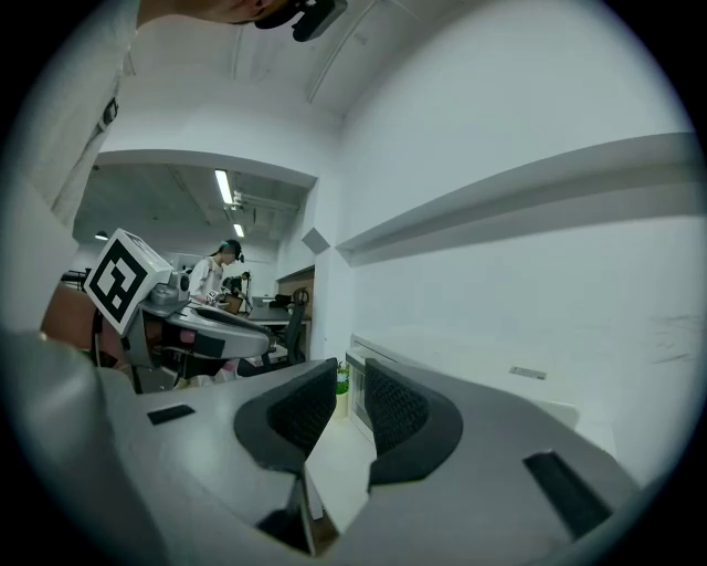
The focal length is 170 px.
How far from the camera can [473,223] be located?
562mm

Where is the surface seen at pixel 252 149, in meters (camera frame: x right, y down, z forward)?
(-0.873, -1.126, 1.102)

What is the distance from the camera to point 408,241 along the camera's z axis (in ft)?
2.85

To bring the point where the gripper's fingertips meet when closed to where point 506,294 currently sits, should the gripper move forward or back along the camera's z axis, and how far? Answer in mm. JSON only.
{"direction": "forward", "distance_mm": 335}

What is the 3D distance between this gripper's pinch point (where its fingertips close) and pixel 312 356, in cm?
159.6

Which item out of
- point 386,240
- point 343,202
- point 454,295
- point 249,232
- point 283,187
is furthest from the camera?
point 249,232

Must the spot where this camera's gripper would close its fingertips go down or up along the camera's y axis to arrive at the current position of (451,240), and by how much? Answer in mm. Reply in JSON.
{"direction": "up", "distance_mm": 220}

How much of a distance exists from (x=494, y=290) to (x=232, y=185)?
12.463ft

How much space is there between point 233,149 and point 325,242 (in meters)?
1.18

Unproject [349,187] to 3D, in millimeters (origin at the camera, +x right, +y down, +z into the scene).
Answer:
(-24, -706, 1188)

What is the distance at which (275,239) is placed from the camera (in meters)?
4.72

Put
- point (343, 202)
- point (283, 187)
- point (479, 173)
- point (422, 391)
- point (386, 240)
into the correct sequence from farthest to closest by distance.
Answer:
point (283, 187)
point (343, 202)
point (386, 240)
point (479, 173)
point (422, 391)

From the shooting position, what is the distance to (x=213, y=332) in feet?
0.38

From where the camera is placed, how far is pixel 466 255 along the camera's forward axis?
583 mm

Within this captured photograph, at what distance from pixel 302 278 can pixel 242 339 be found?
9.795 feet

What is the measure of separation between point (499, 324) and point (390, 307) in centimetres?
56.6

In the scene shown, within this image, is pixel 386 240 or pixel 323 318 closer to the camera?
pixel 386 240

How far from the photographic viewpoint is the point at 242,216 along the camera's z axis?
3.80 m

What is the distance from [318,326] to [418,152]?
137.6 centimetres

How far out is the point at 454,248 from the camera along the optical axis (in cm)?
63.2

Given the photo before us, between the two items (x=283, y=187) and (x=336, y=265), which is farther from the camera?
(x=283, y=187)

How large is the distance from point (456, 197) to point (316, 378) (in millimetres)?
686

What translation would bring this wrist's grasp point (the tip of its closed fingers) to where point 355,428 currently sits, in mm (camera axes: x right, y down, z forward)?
(13, 329, 236)

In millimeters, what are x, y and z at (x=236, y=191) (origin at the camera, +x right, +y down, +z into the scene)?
(-2199, -1659, 2578)

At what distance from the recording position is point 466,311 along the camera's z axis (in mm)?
564

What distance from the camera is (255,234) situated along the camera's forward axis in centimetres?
485.3
